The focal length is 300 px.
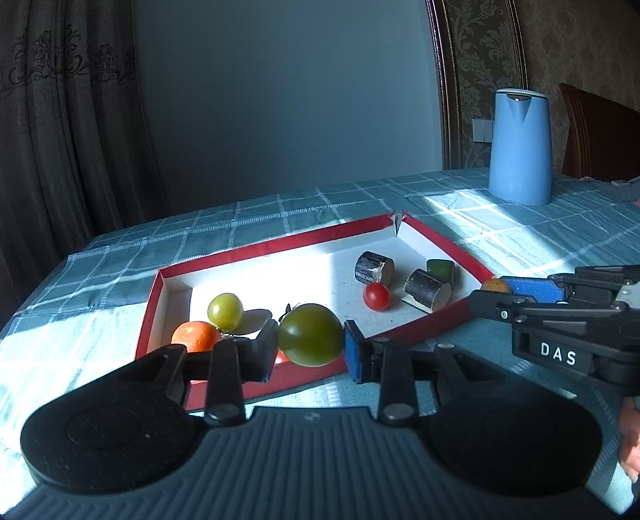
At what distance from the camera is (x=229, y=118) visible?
3.626 feet

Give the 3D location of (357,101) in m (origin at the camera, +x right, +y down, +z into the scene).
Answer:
(0.177, -0.587, 1.036)

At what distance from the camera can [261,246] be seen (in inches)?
13.99

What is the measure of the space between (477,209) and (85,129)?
3.754 feet

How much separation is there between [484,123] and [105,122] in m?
1.477

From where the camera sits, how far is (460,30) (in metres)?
0.765

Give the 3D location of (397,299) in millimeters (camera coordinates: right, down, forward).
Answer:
(85, 46, 285)

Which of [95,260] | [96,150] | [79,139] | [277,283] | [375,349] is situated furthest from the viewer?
[96,150]

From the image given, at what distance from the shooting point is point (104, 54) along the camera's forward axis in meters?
0.768

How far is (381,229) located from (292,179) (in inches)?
34.60

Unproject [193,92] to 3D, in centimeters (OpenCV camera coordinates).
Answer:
(-50.2, -68.2, 105.8)

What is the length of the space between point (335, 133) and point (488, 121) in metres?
0.614

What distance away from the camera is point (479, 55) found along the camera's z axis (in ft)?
2.619

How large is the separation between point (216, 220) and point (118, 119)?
85.3 cm

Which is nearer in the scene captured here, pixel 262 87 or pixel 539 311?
pixel 539 311

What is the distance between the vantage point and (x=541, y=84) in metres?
0.818

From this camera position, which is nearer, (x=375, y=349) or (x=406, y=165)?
(x=375, y=349)

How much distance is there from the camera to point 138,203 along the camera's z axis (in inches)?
43.13

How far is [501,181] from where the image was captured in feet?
1.673

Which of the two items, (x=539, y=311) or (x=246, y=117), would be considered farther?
(x=246, y=117)

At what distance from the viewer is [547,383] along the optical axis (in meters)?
0.152

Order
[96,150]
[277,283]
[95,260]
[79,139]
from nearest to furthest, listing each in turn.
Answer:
[277,283], [95,260], [79,139], [96,150]

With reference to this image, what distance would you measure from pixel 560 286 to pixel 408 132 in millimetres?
1064
